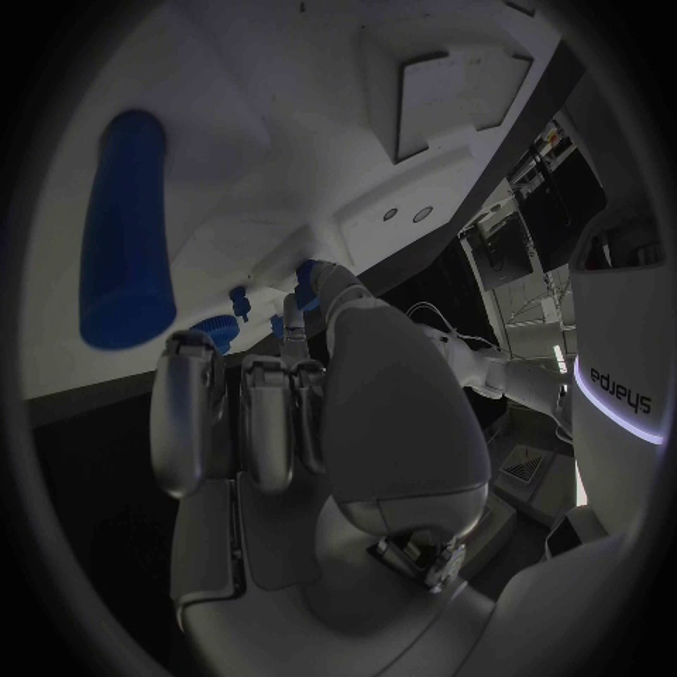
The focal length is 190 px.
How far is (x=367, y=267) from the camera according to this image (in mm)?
252

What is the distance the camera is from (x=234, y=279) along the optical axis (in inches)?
4.82

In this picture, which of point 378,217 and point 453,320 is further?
point 453,320

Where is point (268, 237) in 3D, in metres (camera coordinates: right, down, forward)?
(-0.040, -0.049, 0.105)

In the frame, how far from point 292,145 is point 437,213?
0.186m

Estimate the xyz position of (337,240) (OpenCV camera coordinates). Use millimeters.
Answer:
(3, -66, 150)

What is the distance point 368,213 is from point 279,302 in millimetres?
128

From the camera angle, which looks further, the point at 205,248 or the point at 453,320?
the point at 453,320

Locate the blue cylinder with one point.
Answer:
(124, 227)

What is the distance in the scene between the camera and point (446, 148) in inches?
3.61

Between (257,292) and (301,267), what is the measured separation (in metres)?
0.048

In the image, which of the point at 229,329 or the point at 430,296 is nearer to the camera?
the point at 229,329

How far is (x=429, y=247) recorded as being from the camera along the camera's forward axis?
0.349 m

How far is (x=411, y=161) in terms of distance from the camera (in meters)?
0.096

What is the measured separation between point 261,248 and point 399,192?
9.8 centimetres

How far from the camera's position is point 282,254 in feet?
0.390

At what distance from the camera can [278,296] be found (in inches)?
7.63

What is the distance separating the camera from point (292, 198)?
86mm
